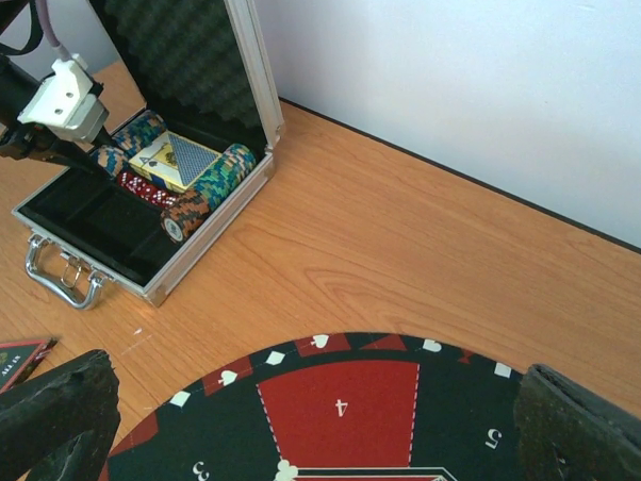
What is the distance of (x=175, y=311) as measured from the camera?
1.288 ft

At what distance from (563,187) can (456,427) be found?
26.6 cm

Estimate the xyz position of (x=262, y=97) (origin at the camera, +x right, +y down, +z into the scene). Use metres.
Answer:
(-0.058, -0.143, 0.413)

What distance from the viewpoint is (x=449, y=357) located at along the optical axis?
0.35 m

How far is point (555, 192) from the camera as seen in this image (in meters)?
0.43

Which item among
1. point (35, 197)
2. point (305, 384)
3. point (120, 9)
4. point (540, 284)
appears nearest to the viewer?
point (305, 384)

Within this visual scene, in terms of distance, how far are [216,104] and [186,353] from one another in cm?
27.5

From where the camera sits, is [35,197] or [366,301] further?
[35,197]

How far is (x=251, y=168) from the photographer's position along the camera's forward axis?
0.46 meters

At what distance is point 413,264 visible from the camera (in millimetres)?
407

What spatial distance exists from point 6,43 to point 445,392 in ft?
2.45

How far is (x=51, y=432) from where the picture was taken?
0.243 ft

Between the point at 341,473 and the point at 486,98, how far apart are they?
0.36 meters

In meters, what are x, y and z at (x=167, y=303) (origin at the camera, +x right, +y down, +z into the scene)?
(-0.146, 0.061, 0.398)

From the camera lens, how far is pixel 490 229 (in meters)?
0.43

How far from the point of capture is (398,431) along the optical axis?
1.041 ft

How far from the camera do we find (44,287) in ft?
1.37

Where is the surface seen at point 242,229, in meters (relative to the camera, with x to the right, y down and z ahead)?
(-0.084, -0.012, 0.446)

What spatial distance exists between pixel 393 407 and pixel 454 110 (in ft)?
1.00

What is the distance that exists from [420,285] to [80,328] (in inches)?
12.68

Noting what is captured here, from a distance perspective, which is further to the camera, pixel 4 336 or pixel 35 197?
pixel 35 197

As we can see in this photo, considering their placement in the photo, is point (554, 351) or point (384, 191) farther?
point (384, 191)

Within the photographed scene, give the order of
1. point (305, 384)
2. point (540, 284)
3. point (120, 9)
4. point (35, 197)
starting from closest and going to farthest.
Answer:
point (305, 384), point (540, 284), point (120, 9), point (35, 197)
